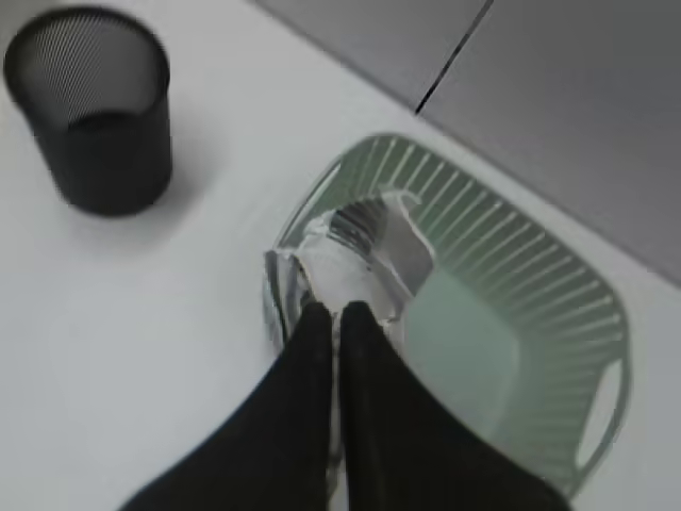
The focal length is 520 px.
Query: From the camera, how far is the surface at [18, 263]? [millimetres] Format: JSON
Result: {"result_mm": 305}
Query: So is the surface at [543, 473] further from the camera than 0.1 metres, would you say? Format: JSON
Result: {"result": true}
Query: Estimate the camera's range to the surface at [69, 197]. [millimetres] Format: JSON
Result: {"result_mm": 312}
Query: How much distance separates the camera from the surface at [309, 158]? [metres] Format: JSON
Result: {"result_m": 0.368}
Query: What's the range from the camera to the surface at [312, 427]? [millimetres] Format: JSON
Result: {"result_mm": 73}
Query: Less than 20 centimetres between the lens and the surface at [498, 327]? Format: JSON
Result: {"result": false}
